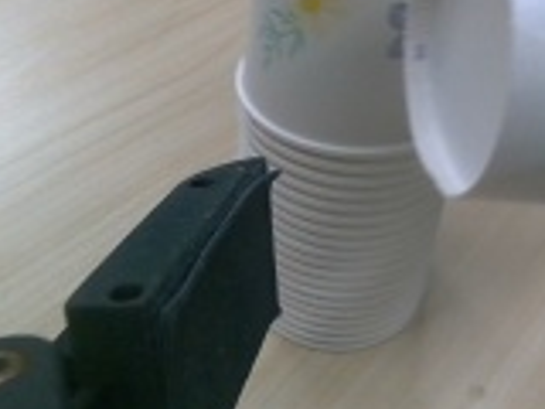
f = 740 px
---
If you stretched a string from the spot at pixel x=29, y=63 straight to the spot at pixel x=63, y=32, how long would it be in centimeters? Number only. 3.1
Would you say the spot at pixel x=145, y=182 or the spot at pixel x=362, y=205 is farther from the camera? spot at pixel x=145, y=182
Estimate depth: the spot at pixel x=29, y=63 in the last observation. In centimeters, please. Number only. 40.6
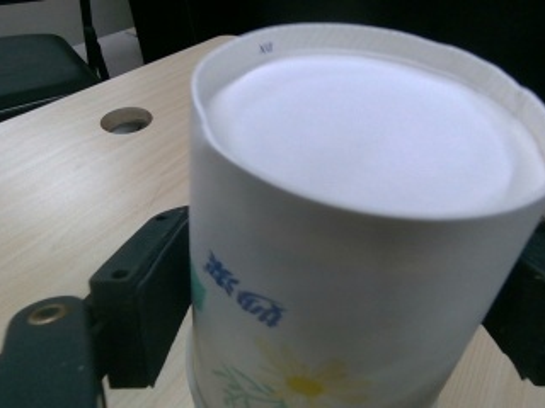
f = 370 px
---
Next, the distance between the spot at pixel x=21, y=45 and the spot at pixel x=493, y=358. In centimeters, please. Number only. 123.5
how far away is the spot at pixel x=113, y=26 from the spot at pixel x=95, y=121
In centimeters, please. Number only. 149.4
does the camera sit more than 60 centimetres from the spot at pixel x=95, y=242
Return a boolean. False
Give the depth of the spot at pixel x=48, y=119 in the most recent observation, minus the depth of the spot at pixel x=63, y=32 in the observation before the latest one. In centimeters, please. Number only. -5.6
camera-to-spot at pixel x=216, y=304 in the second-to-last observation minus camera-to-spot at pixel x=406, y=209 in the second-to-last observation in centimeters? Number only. -14.9
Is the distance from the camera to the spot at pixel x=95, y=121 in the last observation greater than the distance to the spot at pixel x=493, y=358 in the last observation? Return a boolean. True
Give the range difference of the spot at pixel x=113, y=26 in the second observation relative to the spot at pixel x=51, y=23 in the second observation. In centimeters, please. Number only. 27.9
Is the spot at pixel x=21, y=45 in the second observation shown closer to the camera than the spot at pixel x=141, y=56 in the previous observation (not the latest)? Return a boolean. False
